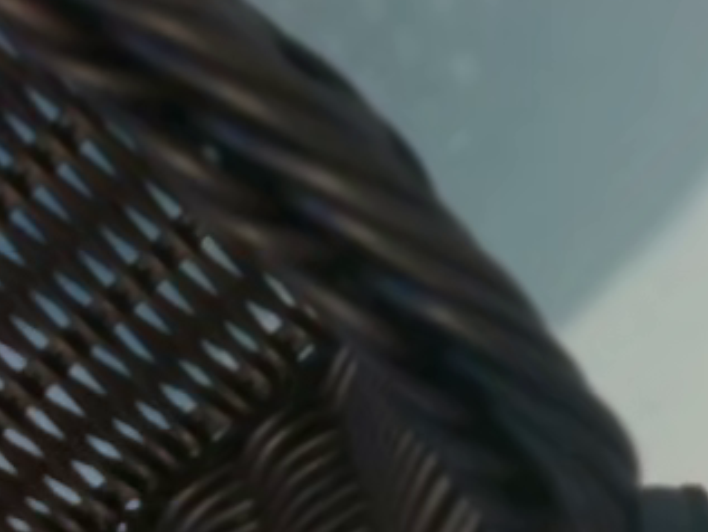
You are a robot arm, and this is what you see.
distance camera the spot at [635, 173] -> about 27.1 cm
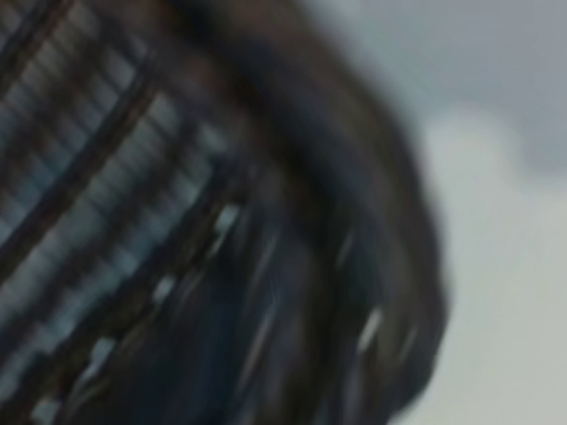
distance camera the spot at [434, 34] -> about 28.5 cm
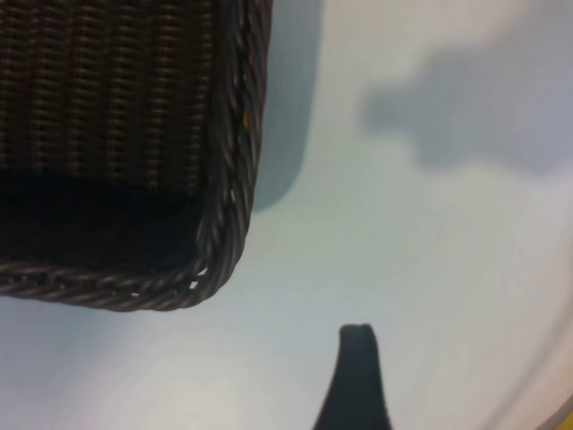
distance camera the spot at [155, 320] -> about 27.2 cm
